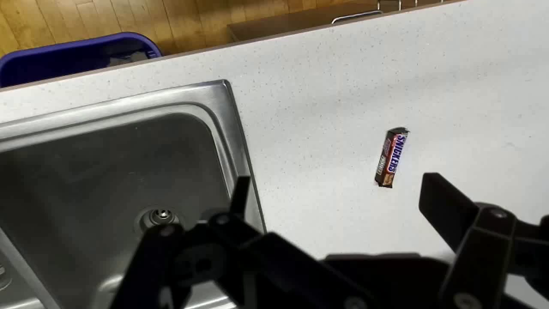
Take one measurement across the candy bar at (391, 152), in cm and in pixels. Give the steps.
Actual size: about 12.0 cm
Endpoints: (381, 186), (399, 127)
Size in pixels = sqrt((399 - 381)^2 + (186 - 127)^2) = 62 px
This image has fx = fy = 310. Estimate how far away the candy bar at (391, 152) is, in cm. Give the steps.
Depth = focal length * actual size / size in pixels = 310 * 12.0 / 62 = 60.0 cm
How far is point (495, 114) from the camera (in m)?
0.602
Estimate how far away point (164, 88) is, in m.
0.456
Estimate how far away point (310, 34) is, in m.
0.466
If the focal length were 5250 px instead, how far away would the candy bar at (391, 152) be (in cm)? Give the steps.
Depth = focal length * actual size / size in pixels = 5250 * 12.0 / 62 = 1016.1 cm
